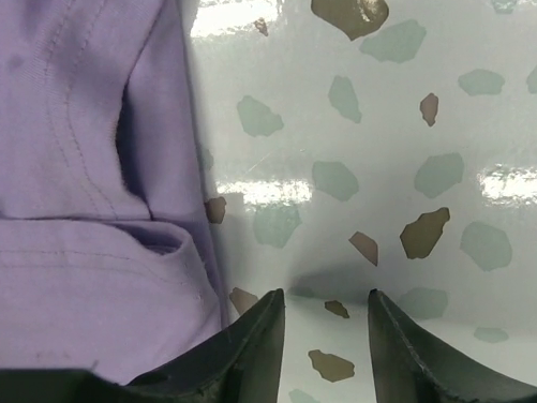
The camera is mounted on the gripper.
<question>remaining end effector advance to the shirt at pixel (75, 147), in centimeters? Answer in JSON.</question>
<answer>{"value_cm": 2.6}</answer>
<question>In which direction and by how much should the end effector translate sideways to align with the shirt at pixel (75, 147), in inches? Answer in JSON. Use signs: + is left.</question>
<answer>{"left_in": 3.1}</answer>
